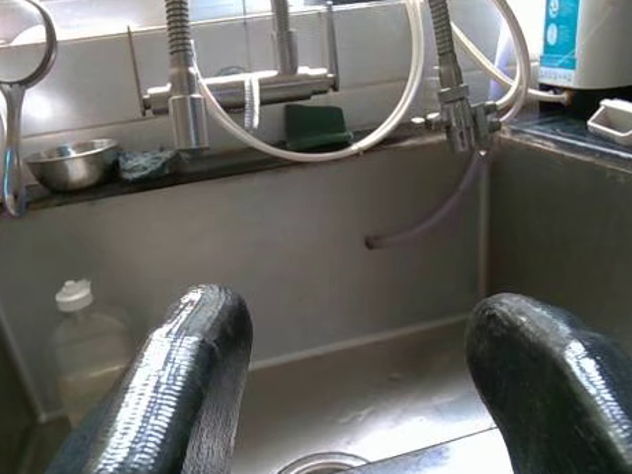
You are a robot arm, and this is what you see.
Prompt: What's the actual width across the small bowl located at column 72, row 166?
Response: 74 mm

